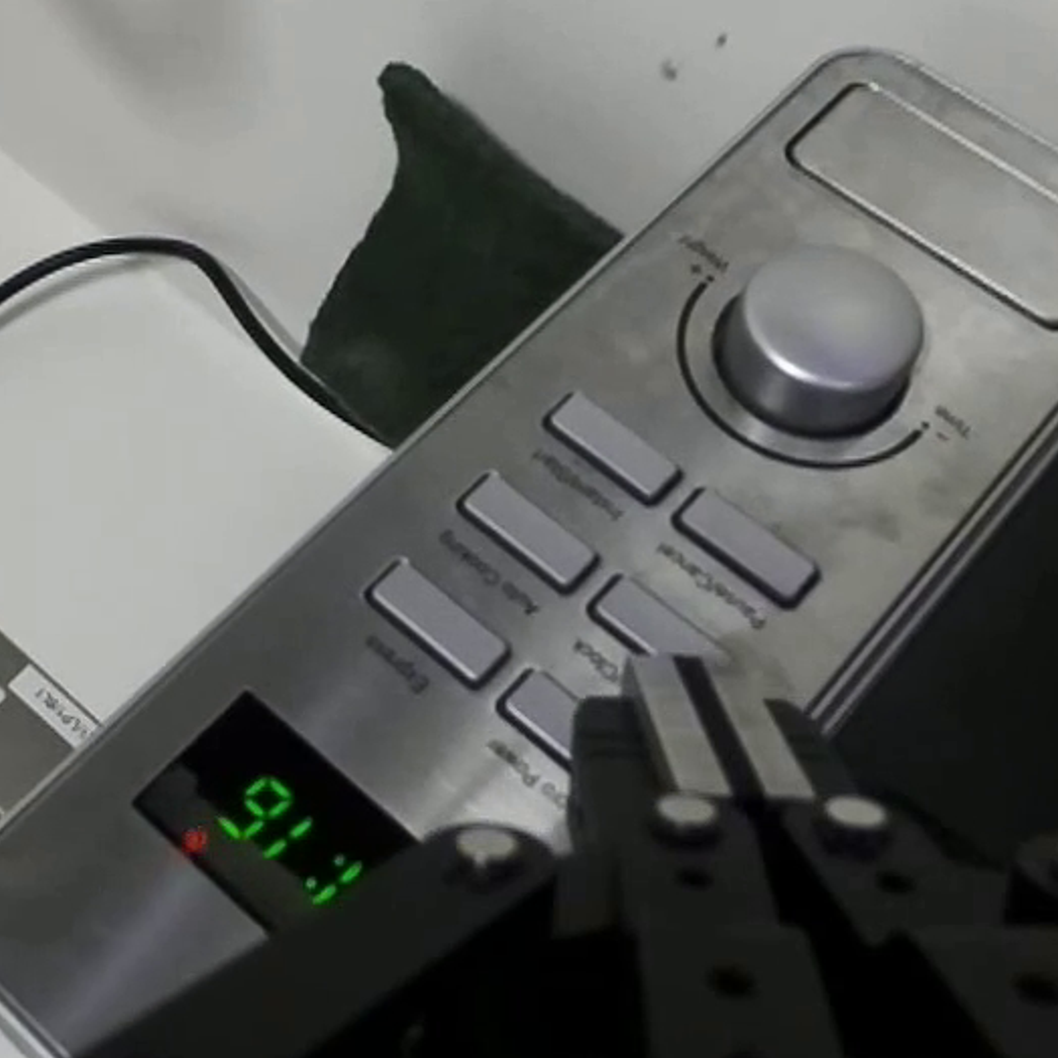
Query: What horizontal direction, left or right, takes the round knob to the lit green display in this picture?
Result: Left.
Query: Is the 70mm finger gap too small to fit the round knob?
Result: No.
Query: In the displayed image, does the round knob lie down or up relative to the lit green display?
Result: Up.
